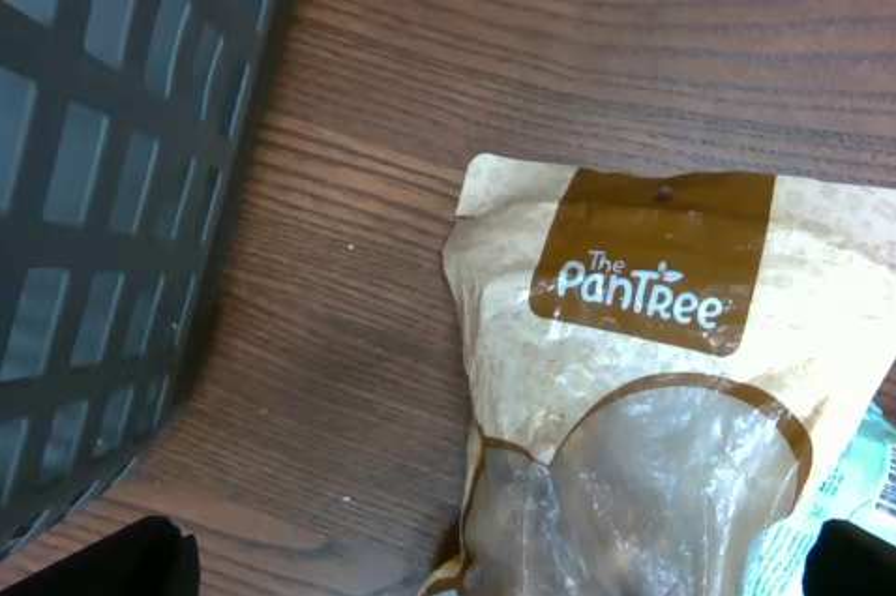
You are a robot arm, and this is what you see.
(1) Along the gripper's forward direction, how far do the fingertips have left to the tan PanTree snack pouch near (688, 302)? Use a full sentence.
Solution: The tan PanTree snack pouch near (688, 302) lies ahead of the gripper tips, along the gripper axis, by 109 millimetres.
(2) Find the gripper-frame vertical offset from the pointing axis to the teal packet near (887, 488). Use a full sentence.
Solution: The gripper's vertical error to the teal packet near (887, 488), expressed in its own frame, is 70 millimetres down.
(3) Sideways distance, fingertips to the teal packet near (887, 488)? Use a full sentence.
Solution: The lateral shift required before the jaws line up with the teal packet near (887, 488) is 145 millimetres to the right.
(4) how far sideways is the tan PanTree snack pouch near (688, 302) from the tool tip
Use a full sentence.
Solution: To line the gripper up with the tan PanTree snack pouch near (688, 302), it needs to move 67 millimetres to the right.
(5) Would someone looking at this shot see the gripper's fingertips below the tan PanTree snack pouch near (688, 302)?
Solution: Yes.
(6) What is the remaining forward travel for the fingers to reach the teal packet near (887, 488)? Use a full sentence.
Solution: The axial distance from the jaws to the teal packet near (887, 488) is 99 millimetres.
